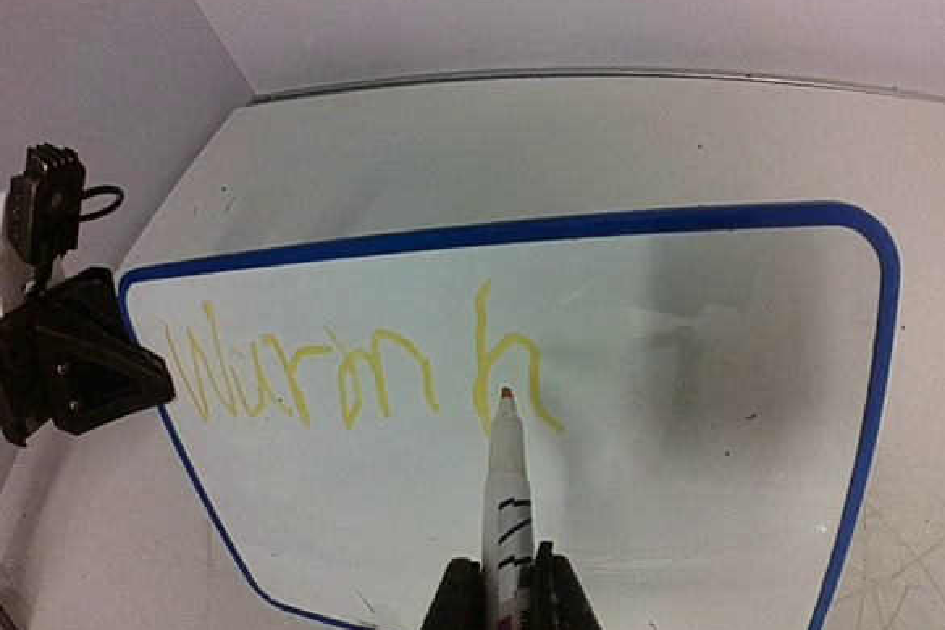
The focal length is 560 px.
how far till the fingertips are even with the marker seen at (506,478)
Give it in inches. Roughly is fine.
I'd say 1 inch.
